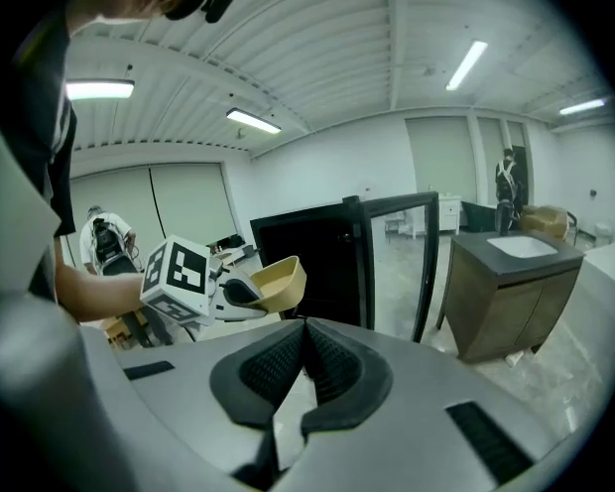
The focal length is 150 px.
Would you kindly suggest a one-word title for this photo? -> Workspace
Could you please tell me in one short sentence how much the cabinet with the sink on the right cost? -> I'm sorry, but the photo can't show what the cabinet cost.
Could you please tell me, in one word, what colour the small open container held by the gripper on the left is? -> Yellow
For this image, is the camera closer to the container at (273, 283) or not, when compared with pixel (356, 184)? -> yes
